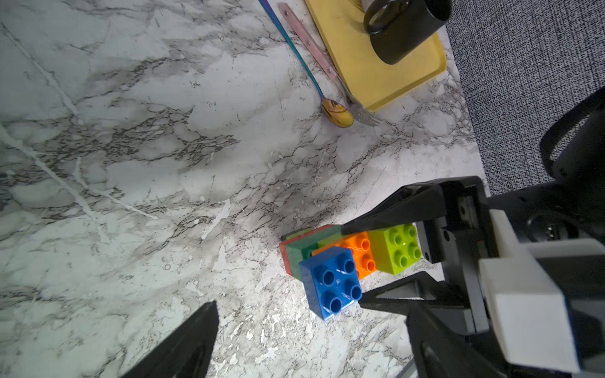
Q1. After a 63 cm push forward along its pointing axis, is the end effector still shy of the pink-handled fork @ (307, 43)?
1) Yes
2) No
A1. 2)

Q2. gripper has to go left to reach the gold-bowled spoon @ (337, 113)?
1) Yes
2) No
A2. 2)

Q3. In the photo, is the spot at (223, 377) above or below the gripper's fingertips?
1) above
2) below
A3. 2)

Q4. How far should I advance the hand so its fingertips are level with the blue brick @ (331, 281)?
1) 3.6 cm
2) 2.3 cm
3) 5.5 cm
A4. 1)

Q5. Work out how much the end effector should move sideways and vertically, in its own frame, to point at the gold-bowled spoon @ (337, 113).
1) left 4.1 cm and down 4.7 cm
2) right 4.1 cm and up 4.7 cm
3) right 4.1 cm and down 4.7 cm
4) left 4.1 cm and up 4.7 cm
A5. 2)

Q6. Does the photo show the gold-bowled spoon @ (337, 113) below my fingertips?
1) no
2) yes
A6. 1)

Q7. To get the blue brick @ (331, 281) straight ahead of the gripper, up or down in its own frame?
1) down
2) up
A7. 1)

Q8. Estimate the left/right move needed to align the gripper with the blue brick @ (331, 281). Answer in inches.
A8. right 0.6 in

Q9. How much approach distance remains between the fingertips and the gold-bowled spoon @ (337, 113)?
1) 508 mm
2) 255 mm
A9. 2)

